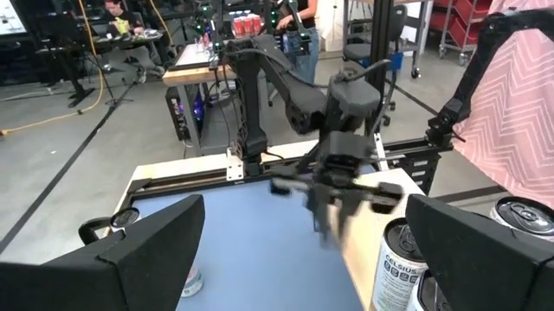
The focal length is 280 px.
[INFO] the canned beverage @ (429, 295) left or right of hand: right
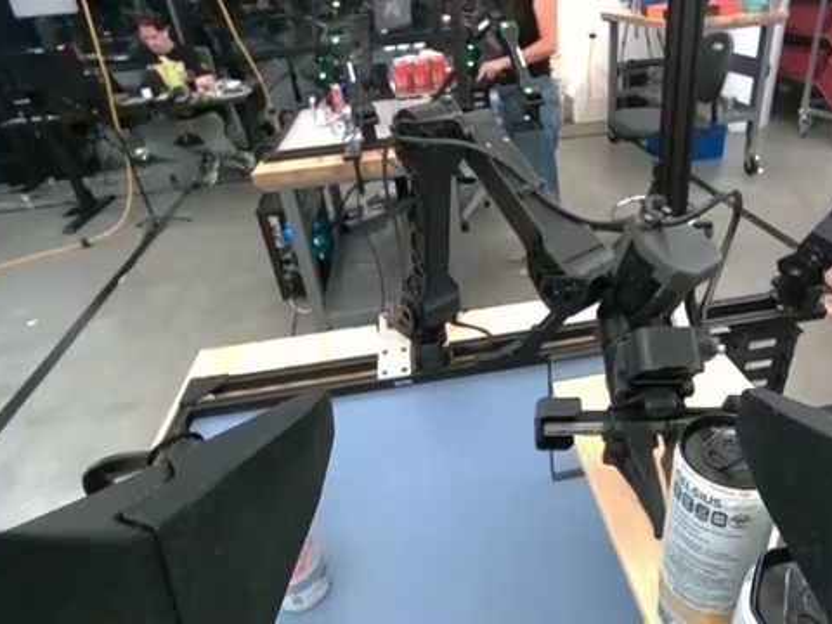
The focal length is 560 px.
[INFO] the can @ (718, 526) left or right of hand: right
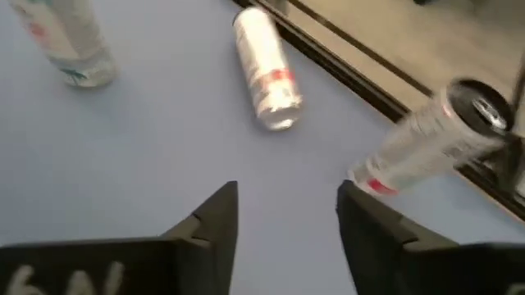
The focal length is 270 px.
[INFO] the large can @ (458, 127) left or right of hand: right
